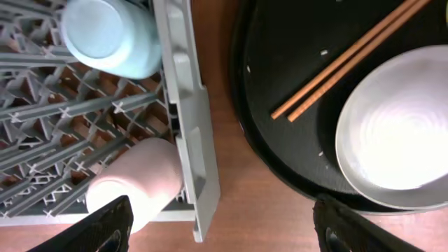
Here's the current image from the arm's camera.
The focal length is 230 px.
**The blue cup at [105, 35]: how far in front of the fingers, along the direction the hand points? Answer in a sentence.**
The forward distance from the fingertips along the gripper's pointing direction to the blue cup at [105, 35] is 11.4 cm.

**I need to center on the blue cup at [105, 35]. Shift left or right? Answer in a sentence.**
In this image, the blue cup at [105, 35] sits on the gripper's left.

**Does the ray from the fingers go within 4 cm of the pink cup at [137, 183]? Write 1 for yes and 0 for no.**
0

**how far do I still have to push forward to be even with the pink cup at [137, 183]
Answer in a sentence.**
In the pointing direction, the distance still to close between the jaws and the pink cup at [137, 183] is 7.5 cm.

